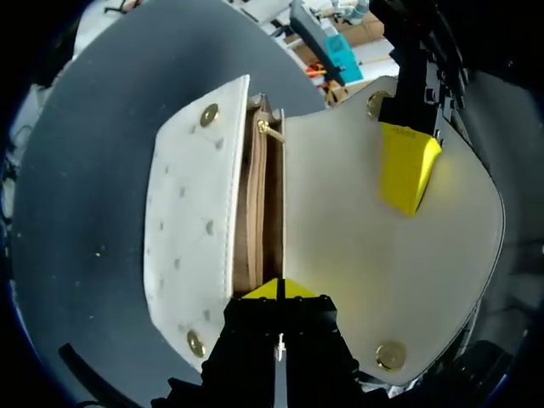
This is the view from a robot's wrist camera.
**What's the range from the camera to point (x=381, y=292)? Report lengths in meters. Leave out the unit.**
0.081

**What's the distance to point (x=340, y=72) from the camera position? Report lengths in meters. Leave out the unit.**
0.963

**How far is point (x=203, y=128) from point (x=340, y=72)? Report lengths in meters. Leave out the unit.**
1.358

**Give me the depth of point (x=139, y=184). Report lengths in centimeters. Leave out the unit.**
15.4

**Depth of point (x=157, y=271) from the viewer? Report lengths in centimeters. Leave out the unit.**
12.8

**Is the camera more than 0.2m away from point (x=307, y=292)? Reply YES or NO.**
NO

